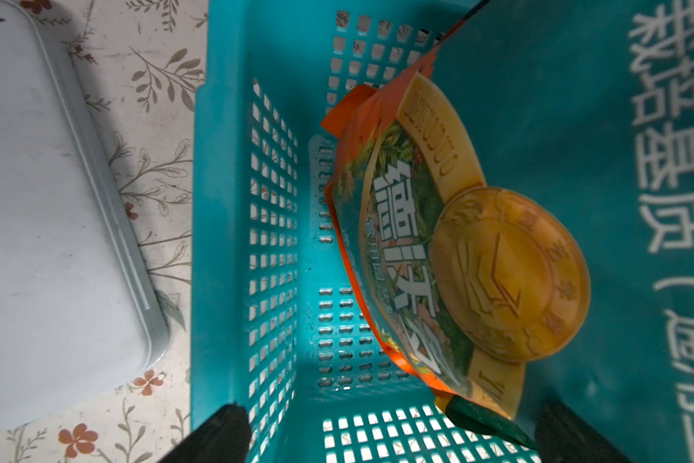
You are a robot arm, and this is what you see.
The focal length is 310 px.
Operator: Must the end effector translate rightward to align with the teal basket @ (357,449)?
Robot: no
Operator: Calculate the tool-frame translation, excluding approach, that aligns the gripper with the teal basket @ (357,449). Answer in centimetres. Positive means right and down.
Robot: (-1.9, 10.8)
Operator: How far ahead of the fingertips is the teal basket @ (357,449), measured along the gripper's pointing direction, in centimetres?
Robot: 5.6
